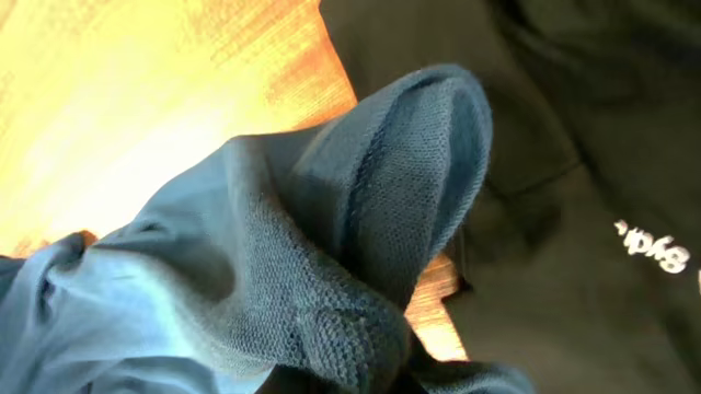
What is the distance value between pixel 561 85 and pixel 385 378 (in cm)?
16.6

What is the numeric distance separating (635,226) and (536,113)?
6.8 cm

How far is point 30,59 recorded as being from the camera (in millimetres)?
402

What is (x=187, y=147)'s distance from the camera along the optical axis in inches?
12.37

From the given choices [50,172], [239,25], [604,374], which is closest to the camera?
[604,374]

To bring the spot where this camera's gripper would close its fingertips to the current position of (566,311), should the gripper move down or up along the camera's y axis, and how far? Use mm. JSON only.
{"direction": "down", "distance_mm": 23}

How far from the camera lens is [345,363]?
65 mm

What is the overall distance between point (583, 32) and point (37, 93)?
52.5 centimetres

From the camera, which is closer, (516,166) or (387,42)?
(516,166)

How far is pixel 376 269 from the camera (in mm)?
108

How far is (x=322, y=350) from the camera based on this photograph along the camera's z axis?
0.070m

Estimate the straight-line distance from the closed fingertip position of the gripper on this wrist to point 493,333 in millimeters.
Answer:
142

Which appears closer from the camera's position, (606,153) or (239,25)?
(606,153)

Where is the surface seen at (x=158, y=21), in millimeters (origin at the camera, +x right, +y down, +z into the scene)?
(-168, -155, 312)

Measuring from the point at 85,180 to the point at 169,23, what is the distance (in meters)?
0.202

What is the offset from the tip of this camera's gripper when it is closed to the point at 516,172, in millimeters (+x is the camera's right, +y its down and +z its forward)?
(85, -47, 83)

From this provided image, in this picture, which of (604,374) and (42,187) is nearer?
(604,374)

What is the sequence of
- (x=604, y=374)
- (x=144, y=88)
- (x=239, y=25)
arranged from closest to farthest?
(x=604, y=374)
(x=239, y=25)
(x=144, y=88)

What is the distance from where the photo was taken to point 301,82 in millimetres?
259

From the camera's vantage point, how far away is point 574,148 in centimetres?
16.5

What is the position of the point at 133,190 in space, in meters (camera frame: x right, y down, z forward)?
(-0.214, -0.005, 0.353)

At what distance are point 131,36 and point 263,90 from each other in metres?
0.162

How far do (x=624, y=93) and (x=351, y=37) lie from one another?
144 millimetres

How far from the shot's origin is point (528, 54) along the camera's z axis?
0.566 ft

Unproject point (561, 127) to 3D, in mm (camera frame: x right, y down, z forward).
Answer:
(101, -32, 166)

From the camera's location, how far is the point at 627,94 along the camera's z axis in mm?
157

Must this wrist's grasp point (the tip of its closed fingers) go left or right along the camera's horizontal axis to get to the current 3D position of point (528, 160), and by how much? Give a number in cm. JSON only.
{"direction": "right", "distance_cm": 8.9}
